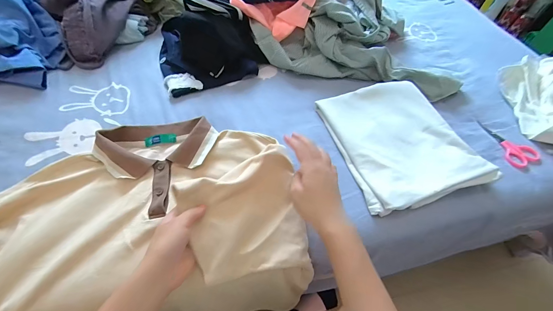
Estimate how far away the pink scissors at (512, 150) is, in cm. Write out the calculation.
Edge pixels: (480, 126), (540, 155)
Actual size across the view ≈ 12.7 cm
Apparent size = √((540 − 480)² + (155 − 126)²) = 67 px
Focal length ≈ 260 px
Distance = focal length × actual size / apparent size = 260 × 12.7 / 67 = 49.3 cm
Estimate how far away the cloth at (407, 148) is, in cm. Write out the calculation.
Edge pixels: (369, 212), (498, 167)
Actual size across the view ≈ 24.7 cm
Apparent size = √((498 − 369)² + (212 − 167)²) = 137 px
Distance = focal length × actual size / apparent size = 260 × 24.7 / 137 = 46.9 cm
